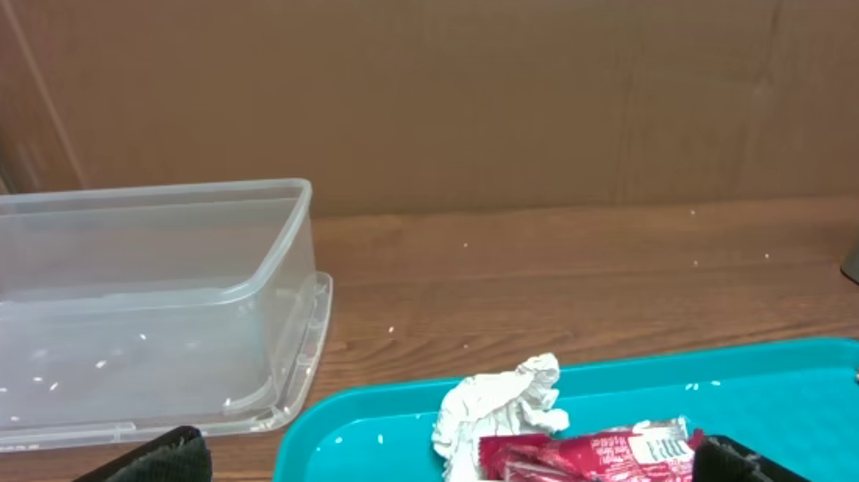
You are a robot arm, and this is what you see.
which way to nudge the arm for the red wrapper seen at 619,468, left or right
right
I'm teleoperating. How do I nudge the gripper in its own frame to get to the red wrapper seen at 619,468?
right: 9.1 centimeters, down: 14.2 centimeters and forward: 12.9 centimeters
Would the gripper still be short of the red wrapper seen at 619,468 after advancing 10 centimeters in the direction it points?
yes
